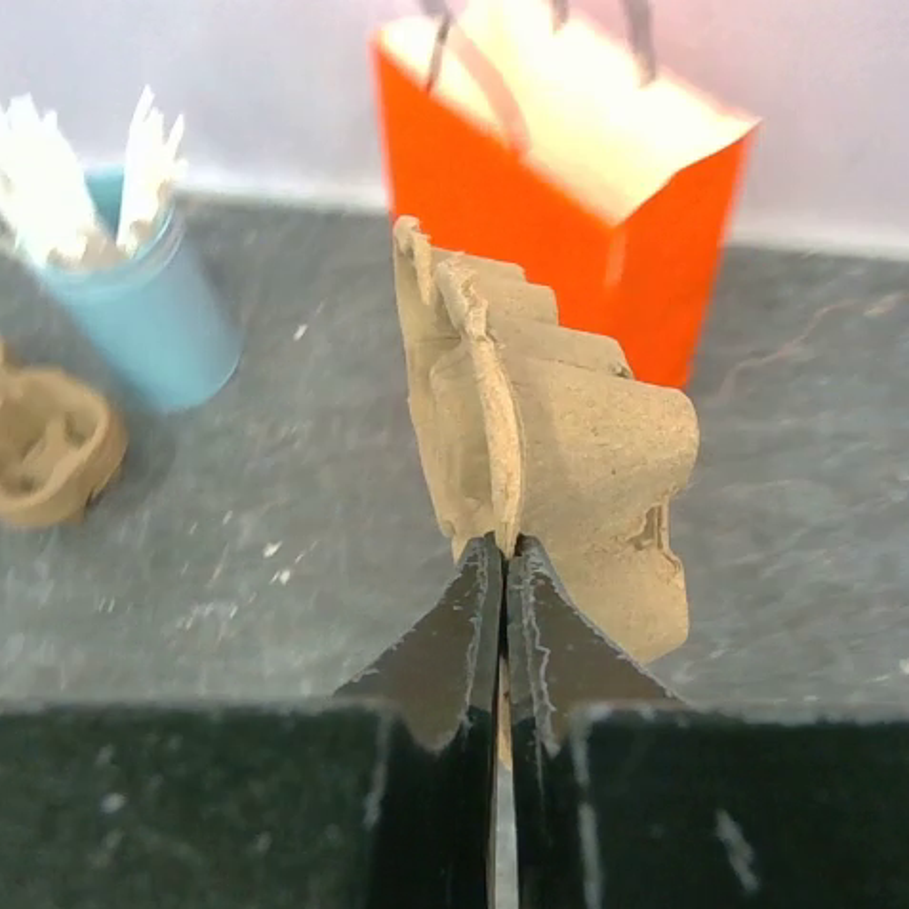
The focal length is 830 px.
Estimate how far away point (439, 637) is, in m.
0.095
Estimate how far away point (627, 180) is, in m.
0.407
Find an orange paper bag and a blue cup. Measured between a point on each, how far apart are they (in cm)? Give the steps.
Orange paper bag: at (561, 153), depth ≈ 41.8 cm
Blue cup: at (145, 309), depth ≈ 58.3 cm
Difference across the image ≈ 29.0 cm
Depth difference = 58.3 − 41.8 = 16.5 cm
Total distance = √(difference across the image² + depth difference²) = √(29.0² + 16.5²) = 33.4 cm
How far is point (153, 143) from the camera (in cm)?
53.8
